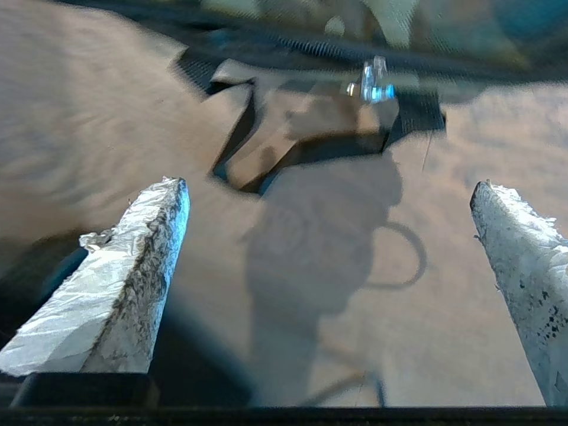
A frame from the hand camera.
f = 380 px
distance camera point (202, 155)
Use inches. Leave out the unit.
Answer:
16.2
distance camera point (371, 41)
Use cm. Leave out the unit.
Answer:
17.8
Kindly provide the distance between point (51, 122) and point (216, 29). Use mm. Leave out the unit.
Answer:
337
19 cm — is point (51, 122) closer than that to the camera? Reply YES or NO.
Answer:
NO.
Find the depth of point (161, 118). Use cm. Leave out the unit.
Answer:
40.7
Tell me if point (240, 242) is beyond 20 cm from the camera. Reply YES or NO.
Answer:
YES.
